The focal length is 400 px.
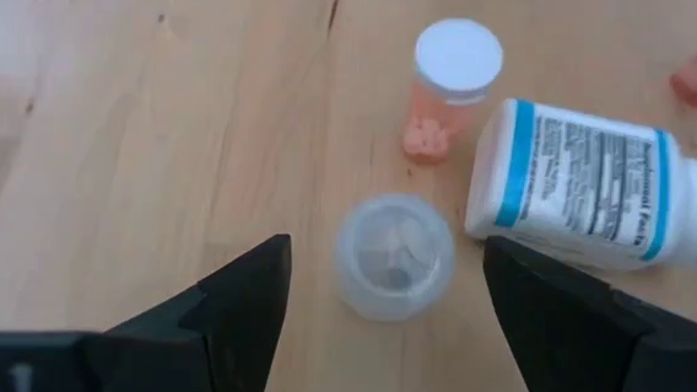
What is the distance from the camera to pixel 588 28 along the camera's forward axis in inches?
7.89

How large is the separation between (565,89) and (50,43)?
0.25 meters

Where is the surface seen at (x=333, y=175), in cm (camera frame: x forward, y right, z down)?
(17.3, -0.7, -0.9)

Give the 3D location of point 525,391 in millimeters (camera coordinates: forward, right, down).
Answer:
(144, 64, 70)

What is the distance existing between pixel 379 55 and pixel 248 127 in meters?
0.07

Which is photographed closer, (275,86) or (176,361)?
(176,361)

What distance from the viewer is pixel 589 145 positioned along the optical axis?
0.13m

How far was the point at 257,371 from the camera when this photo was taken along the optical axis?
0.09 meters

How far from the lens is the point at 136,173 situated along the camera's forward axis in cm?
17.4

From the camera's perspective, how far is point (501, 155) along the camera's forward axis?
0.441 ft

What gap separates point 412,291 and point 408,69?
4.99 inches

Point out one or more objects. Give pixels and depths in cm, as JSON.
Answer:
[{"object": "blue label", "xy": [606, 189], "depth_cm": 12.9}]

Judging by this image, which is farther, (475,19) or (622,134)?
(475,19)

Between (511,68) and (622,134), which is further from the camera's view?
(511,68)

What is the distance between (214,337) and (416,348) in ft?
0.33

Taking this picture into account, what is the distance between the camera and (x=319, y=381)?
5.72 inches

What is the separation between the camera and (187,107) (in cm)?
18.5

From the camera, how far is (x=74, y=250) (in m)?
0.16
